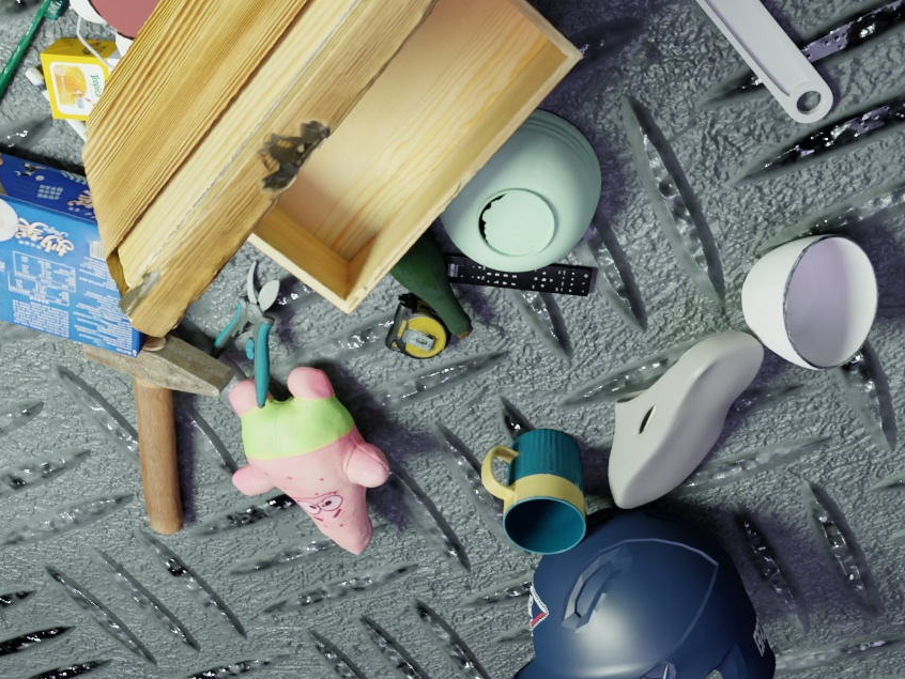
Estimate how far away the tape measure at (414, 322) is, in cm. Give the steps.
Edges: (393, 319), (450, 338)
Actual span parallel to the image plane ≈ 5.9 cm
Span in pixels = √((450 - 393)² + (338 - 319)²) = 60 px
Focal length ≈ 980 px
Depth = focal length × actual span / span in pixels = 980 × 5.9 / 60 = 96.4 cm
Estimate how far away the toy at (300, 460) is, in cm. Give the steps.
Edges: (321, 370), (321, 532)
Actual span parallel to the image plane ≈ 17.3 cm
Span in pixels = 532 - 370 = 162 px
Depth = focal length × actual span / span in pixels = 980 × 17.3 / 162 = 104.7 cm
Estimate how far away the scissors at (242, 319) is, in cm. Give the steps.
Edges: (273, 280), (260, 407)
Actual span parallel to the image plane ≈ 12.9 cm
Span in pixels = √((273 - 260)² + (407 - 280)²) = 128 px
Depth = focal length × actual span / span in pixels = 980 × 12.9 / 128 = 98.8 cm
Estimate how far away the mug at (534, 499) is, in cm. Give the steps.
Edges: (540, 428), (539, 555)
Actual span parallel to the image plane ≈ 13.2 cm
Span in pixels = √((540 - 539)² + (555 - 428)²) = 127 px
Depth = focal length × actual span / span in pixels = 980 × 13.2 / 127 = 101.9 cm
